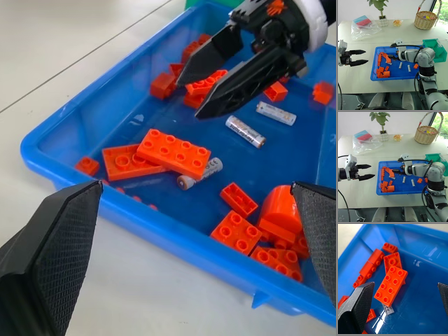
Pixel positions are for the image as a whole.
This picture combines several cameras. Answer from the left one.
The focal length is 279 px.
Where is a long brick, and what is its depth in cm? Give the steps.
Location: (174, 152)
Endpoints: (142, 141), (205, 166)
Apparent span = sqrt((205 - 142)**2 + (166 - 141)**2) = 68 px
Real span ~ 5.6 cm
Distance from the camera = focal length * real span / apparent span = 279 * 5.6 / 68 = 23.0 cm
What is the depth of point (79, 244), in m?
0.08
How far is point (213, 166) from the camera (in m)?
0.25
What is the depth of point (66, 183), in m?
0.17
